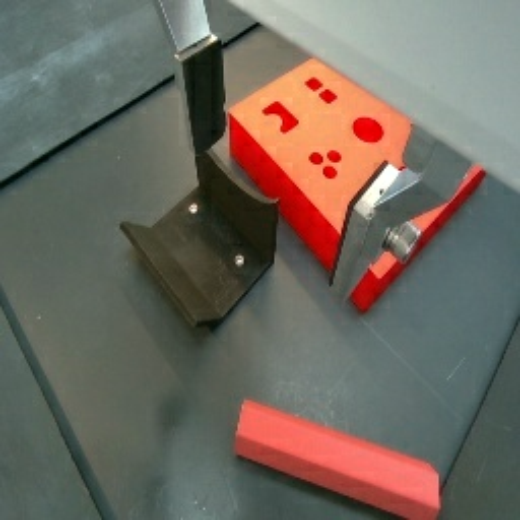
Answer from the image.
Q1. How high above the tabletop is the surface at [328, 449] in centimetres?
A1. 2.9 cm

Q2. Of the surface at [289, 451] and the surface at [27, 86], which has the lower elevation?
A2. the surface at [289, 451]

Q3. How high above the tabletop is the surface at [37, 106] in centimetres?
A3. 3.6 cm

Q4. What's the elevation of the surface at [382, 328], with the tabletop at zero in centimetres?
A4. 0.0 cm

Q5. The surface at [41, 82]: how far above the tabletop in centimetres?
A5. 4.8 cm

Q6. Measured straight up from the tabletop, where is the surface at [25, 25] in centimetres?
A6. 8.2 cm

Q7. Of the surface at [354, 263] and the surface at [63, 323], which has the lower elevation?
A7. the surface at [63, 323]

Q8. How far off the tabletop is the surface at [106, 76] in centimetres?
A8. 3.1 cm

